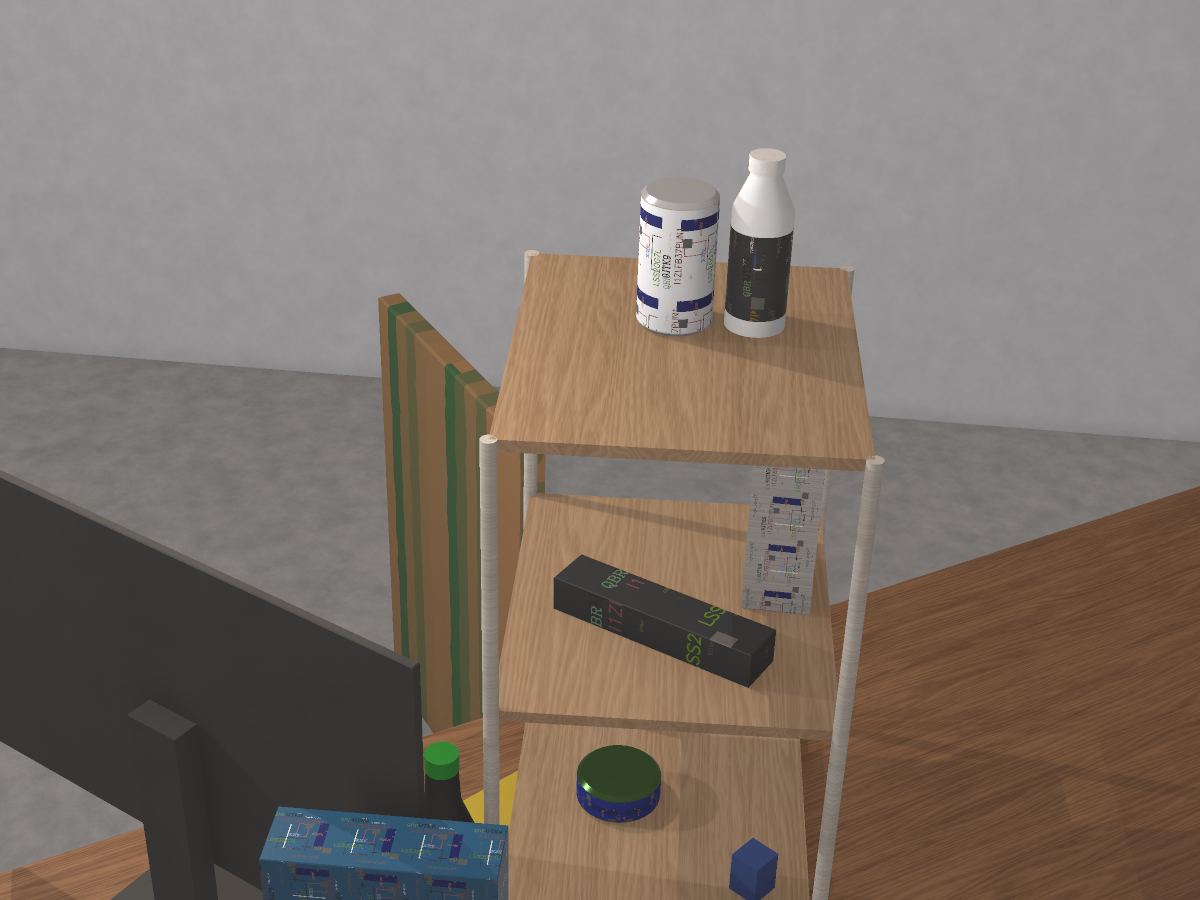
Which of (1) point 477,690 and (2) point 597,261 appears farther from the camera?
(1) point 477,690

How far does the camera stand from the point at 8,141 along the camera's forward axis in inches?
166.39

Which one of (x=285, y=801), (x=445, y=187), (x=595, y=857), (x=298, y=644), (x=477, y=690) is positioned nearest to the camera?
(x=298, y=644)

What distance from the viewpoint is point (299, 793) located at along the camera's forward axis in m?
1.370

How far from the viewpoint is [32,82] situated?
4.139 m

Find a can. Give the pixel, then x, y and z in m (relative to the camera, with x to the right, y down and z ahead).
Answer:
(618, 783), at (0.018, 0.333, 1.706)

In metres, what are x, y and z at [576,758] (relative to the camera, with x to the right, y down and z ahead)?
(-0.025, 0.323, 1.789)

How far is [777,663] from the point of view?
150.6 centimetres

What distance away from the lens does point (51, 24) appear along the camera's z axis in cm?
405.8

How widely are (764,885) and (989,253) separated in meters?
2.725

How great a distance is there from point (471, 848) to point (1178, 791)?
2.900 feet

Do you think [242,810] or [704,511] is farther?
[704,511]

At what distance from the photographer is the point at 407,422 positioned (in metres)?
2.963

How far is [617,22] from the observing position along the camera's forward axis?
3898 millimetres

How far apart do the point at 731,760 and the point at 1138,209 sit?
2610 millimetres

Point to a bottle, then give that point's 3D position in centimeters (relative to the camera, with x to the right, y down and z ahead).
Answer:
(760, 249), at (13.3, -16.7, 142.1)

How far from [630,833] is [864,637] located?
446 millimetres

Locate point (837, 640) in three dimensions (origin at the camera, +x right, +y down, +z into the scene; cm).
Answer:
(27.8, 22.3, 199.8)

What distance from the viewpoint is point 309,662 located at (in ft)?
4.222
